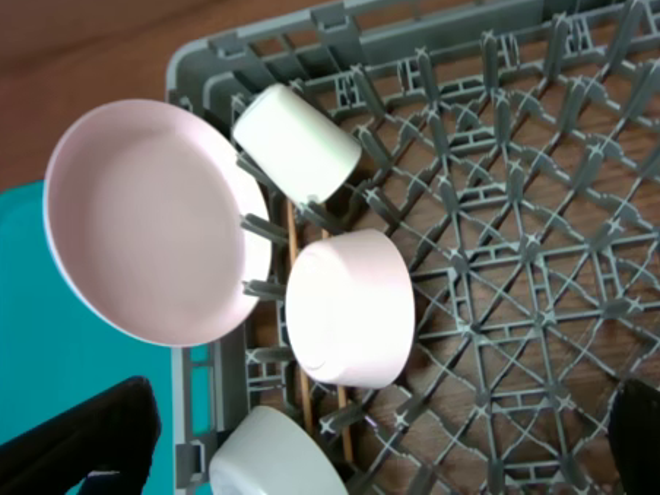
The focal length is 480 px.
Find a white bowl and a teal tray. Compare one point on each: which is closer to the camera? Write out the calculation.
White bowl: at (149, 193), depth ≈ 36.2 cm
Teal tray: at (50, 355), depth ≈ 49.6 cm
Depths: 36.2 < 49.6
Answer: white bowl
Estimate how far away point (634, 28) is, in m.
0.358
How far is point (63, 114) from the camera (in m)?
0.573
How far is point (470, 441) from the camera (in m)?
0.369
